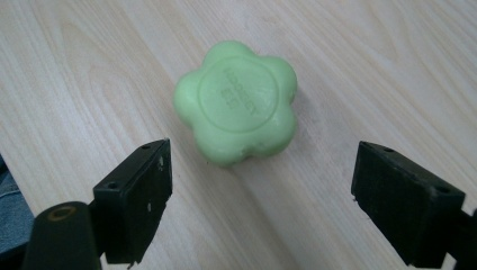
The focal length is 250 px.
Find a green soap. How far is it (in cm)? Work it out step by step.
Position in the image: (234, 95)
Edges: (199, 146), (284, 61)
Span in the image = √((284 - 199)² + (146 - 61)²) = 120 px
Physical span ≈ 6.1 cm
Depth = focal length × physical span / span in the image = 250 × 6.1 / 120 = 12.7 cm
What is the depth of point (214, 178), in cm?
14.4
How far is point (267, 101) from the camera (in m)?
0.118
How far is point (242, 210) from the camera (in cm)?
14.1
